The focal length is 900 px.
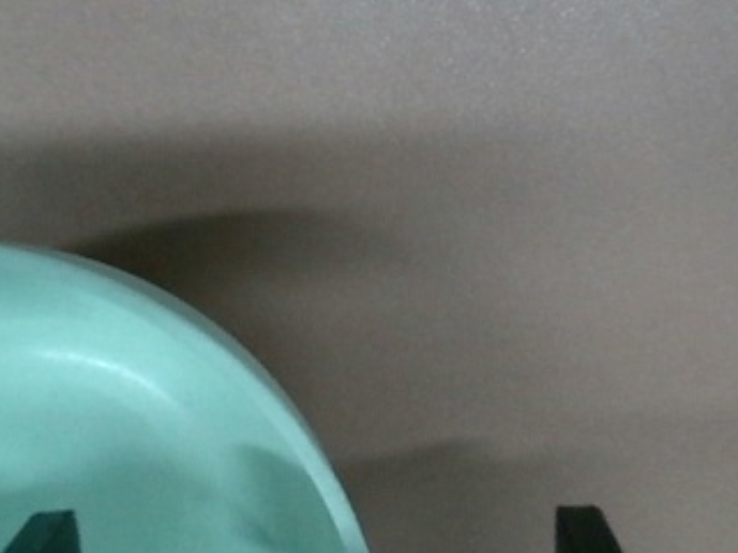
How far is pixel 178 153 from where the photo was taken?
173 mm

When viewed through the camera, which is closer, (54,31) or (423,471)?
(54,31)

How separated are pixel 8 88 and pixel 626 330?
0.13 m

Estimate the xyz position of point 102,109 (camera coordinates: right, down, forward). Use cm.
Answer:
(-5.2, -3.2, 17.1)

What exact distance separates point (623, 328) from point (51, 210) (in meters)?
0.12

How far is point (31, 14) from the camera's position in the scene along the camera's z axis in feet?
0.55

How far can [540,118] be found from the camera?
0.570 feet

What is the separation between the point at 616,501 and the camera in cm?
19.2

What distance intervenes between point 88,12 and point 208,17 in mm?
23

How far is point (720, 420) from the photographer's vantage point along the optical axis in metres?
0.19

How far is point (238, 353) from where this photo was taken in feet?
0.47

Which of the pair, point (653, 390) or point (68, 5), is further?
point (653, 390)

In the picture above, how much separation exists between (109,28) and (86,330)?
0.06m

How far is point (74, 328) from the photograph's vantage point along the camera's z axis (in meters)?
0.17

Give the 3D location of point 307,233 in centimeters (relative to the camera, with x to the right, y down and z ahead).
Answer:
(-1.2, -0.9, 17.8)

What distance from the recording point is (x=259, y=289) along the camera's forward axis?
7.09 inches

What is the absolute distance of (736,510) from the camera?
0.19 meters

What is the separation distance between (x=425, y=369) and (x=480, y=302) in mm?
18

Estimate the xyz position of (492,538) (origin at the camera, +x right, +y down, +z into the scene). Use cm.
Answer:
(2.6, 5.5, 19.3)

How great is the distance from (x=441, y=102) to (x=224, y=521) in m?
0.09
